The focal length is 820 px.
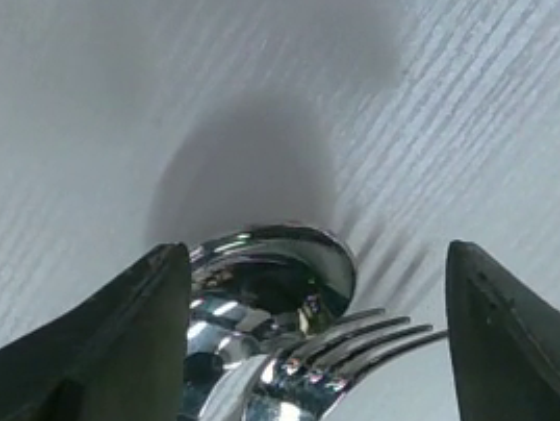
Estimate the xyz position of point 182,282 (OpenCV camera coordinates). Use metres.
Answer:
(-0.017, 0.012, 0.141)

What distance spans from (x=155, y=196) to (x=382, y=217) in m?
0.051

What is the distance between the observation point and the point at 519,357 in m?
0.093

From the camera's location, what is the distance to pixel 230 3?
0.155 m

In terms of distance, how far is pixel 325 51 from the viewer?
0.528ft

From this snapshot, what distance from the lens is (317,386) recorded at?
214 mm

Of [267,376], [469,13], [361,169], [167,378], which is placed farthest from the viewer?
[267,376]

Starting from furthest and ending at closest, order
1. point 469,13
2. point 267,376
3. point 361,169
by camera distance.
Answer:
1. point 267,376
2. point 361,169
3. point 469,13

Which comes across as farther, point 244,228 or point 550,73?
point 244,228

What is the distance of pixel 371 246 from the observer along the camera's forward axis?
0.191m

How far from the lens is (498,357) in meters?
0.103

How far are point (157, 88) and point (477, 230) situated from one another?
8.0cm

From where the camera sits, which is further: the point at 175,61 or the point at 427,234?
the point at 427,234

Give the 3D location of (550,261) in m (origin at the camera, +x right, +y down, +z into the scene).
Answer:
(0.065, 0.012, 0.194)

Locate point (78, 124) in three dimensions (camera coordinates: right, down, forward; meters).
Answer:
(-0.042, -0.018, 0.170)

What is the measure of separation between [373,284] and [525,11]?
0.075 metres

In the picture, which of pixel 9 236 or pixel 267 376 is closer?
pixel 9 236

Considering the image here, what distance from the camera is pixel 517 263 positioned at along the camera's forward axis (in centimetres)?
19.4

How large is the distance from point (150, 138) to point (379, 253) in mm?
60

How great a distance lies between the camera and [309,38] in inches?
6.27

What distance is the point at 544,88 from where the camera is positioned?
0.166 m

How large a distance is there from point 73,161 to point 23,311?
0.047 metres
